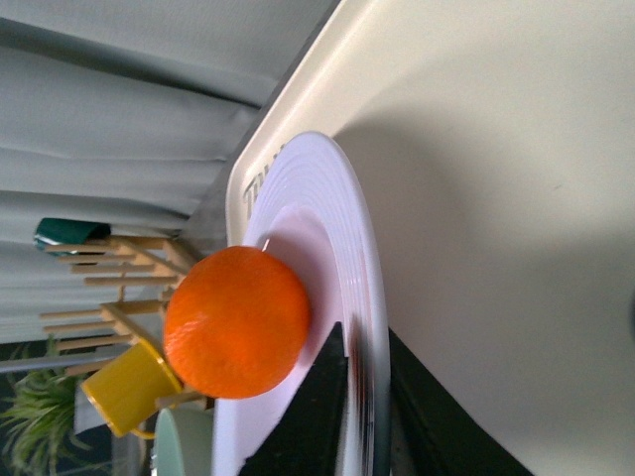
From where the picture was taken, the tray @ (476, 197) is about 131 mm away.
In the comparison between the spot at (542, 25) and the spot at (247, 415), the closer to the camera is the spot at (542, 25).
Measured from the camera, the spot at (170, 28) is 225 mm away.
